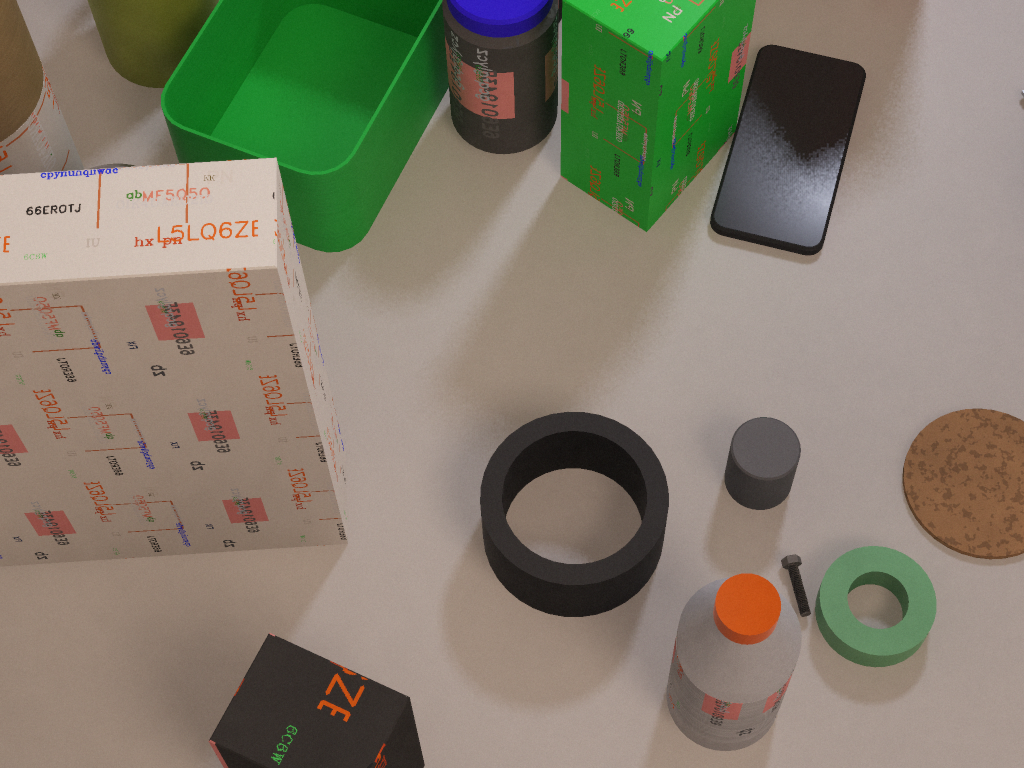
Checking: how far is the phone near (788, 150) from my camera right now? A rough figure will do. Roughly 1.11 metres
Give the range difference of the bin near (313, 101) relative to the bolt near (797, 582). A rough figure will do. Roughly 0.15 metres
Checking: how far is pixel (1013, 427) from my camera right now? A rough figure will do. Roughly 1.03 metres
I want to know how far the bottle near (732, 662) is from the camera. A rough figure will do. Roughly 0.86 metres
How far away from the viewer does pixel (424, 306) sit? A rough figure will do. Roughly 1.07 metres
